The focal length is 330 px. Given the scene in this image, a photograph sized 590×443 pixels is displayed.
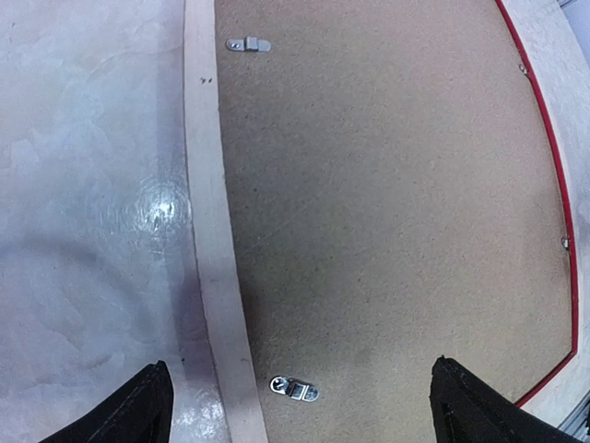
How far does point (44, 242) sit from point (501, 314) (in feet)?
0.91

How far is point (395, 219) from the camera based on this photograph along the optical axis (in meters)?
0.17

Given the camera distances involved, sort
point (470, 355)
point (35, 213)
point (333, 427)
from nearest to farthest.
point (35, 213) < point (333, 427) < point (470, 355)

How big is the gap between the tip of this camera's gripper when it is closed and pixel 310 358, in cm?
5.4

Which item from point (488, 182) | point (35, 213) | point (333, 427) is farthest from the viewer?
point (488, 182)

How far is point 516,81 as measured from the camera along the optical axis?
244 millimetres

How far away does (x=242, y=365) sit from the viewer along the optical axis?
0.13m

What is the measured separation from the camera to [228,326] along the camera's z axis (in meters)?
0.13

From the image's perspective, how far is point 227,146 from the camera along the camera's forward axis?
0.475 ft

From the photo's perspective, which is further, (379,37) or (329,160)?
(379,37)

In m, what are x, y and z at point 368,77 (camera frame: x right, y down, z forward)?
(0.042, -0.084, 0.175)

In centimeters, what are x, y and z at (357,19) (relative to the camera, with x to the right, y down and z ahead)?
(4.0, -13.1, 18.0)

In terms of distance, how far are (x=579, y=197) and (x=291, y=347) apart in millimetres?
374

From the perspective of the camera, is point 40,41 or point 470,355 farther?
point 470,355

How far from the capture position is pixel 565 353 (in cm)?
22.6

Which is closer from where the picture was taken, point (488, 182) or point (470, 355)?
point (470, 355)

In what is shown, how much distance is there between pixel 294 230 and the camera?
151 mm

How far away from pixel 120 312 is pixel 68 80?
0.396ft

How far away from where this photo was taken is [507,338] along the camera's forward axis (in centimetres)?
19.3

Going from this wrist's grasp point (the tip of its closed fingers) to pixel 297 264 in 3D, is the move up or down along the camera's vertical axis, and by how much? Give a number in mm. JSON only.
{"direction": "up", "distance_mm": 31}

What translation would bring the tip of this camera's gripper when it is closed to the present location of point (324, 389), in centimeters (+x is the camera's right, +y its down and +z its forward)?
(1.3, 3.2, 5.2)

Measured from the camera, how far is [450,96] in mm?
198

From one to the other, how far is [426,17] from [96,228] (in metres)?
0.26

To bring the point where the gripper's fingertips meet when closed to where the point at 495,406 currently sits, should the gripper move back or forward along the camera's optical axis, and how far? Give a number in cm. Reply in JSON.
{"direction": "back", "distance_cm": 3.5}

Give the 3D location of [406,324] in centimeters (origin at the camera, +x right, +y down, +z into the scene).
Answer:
(6.0, 5.6, 16.5)

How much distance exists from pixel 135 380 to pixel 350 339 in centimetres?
10.6

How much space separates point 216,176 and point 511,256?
0.676 ft
